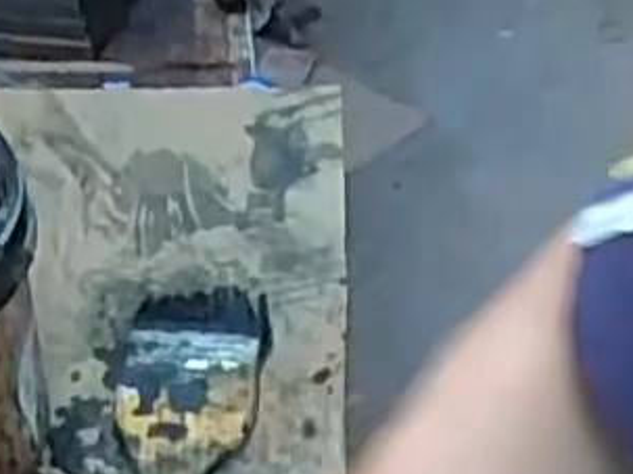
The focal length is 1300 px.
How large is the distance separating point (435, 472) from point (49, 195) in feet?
1.676

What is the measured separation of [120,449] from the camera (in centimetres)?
68.0

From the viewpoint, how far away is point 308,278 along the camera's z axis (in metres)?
0.769

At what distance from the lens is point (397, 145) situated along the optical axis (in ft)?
6.933

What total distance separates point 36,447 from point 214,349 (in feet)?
0.375

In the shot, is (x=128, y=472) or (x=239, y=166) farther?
(x=239, y=166)

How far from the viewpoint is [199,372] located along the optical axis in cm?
71.3

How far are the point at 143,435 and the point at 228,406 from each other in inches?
1.89

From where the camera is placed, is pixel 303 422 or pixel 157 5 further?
pixel 157 5

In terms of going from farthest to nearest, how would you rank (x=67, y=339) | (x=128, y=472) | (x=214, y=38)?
1. (x=214, y=38)
2. (x=67, y=339)
3. (x=128, y=472)

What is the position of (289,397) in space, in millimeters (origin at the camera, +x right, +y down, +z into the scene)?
(-15, 87, 709)

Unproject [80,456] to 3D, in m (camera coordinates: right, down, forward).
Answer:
(-0.125, 0.116, 0.685)

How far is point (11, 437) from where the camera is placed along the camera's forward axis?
0.641 metres

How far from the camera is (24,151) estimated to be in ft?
2.661

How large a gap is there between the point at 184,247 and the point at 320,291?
0.089 metres

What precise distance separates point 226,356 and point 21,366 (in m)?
0.124

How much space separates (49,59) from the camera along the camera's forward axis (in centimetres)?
98.3

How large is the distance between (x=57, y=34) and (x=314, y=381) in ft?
1.327

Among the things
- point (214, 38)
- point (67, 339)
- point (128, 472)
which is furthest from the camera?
point (214, 38)

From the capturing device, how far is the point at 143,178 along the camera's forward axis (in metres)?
0.811

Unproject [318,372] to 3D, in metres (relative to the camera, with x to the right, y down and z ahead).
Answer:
(0.001, 0.074, 0.714)

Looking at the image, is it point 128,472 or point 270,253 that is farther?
point 270,253

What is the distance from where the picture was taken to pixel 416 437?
34.5cm
